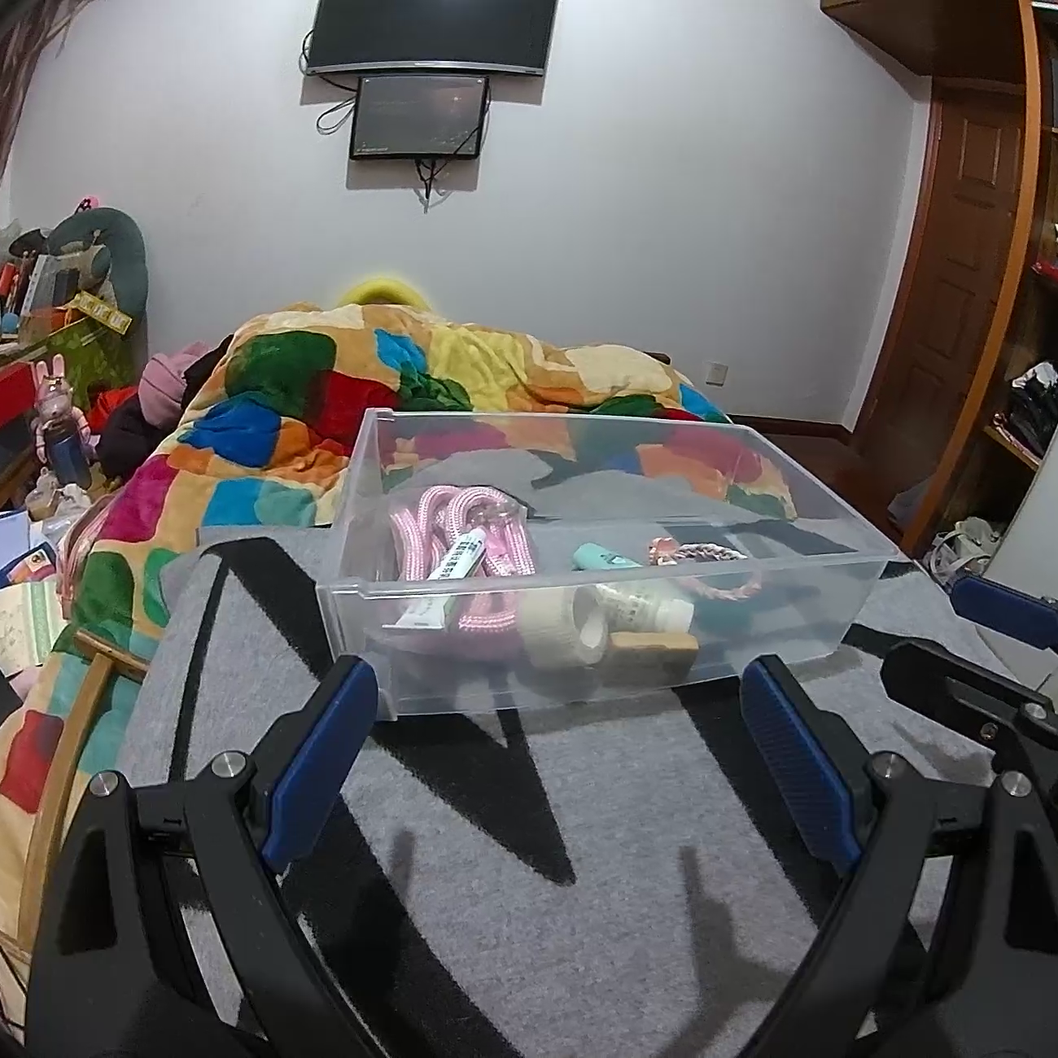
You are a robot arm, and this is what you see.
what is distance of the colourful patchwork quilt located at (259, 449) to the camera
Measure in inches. around 20.7 in
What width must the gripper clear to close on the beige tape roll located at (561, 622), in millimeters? around 32 mm
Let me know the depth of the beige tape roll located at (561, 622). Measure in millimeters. around 175 mm
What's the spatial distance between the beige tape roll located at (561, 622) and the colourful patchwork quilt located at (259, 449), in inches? around 20.6 in
